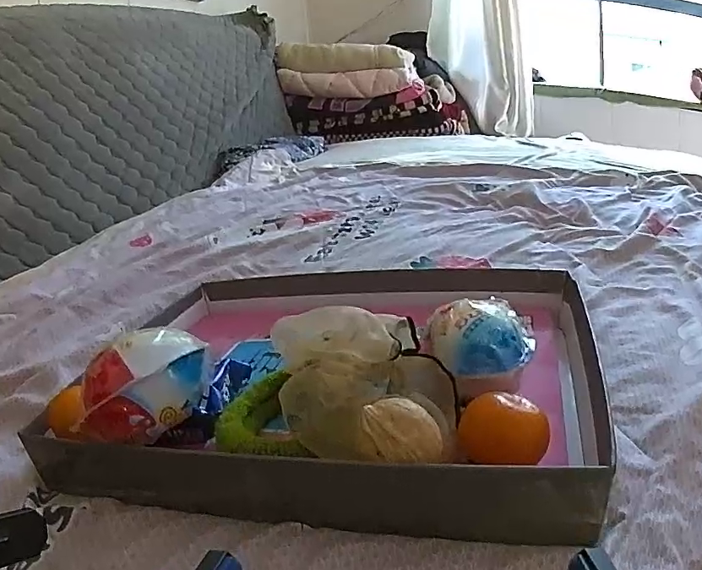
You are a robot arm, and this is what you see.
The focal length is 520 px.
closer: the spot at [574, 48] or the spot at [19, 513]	The spot at [19, 513]
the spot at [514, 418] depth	19.1 centimetres
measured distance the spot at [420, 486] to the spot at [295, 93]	196.0 centimetres
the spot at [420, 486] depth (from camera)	17.4 centimetres
